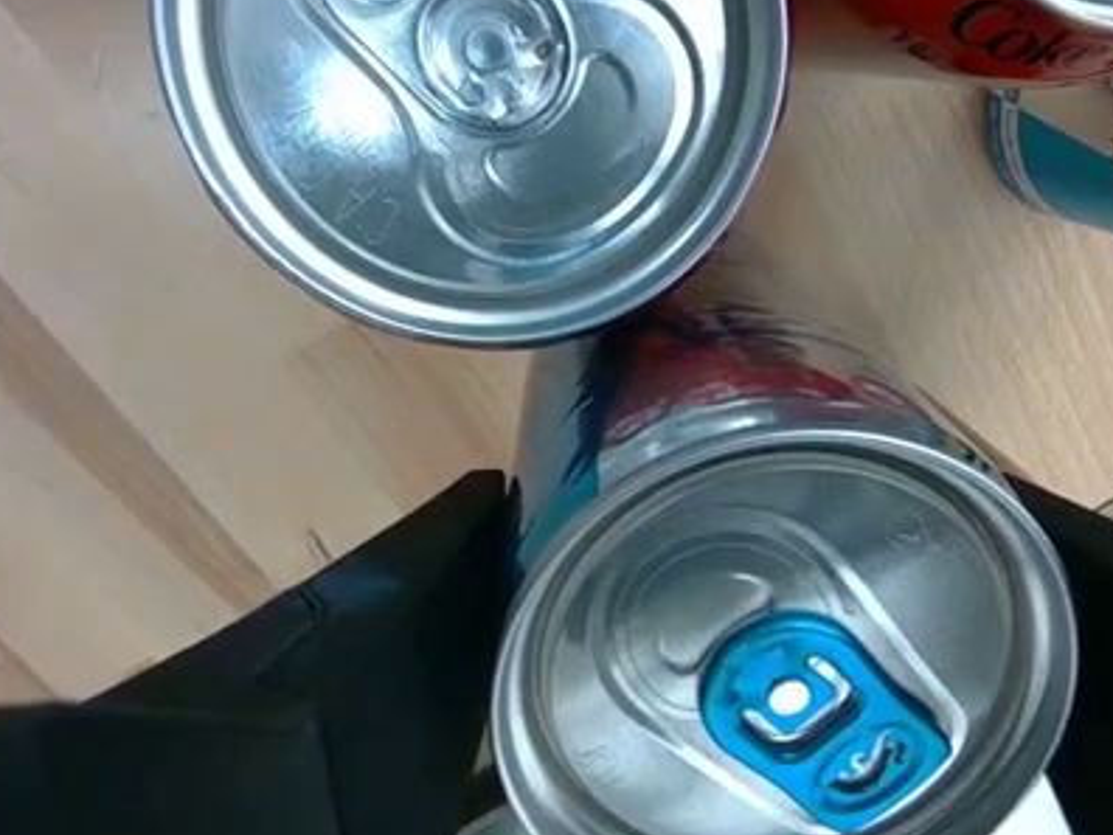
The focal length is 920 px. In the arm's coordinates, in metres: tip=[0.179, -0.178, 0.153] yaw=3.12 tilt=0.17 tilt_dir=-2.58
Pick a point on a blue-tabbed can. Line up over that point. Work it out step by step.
Blue-tabbed can: pixel (774, 667)
Spot straight below the gripper: (767, 519)
Error right in the picture ≈ -0.007 m
Error up in the picture ≈ 0.001 m
Picture right, in the arm's axes = (cos(yaw), sin(yaw)) = (cos(3.12), sin(3.12)) = (-1.000, 0.022)
Picture up, in the arm's axes = (-sin(yaw), cos(yaw)) = (-0.022, -1.000)
Move = error right × picture right + error up × picture up = -0.007 × (-1.000, 0.022) + 0.001 × (-0.022, -1.000) = (0.007, -0.001) m
Goal = tip + move = (0.179, -0.178) + (0.007, -0.001) = (0.186, -0.179) m
Length of the move = √(0.007² + (-0.001)²) = 0.007 m
Lined up before moving (within 0.02 m)? 0.007 < 0.02, so yes
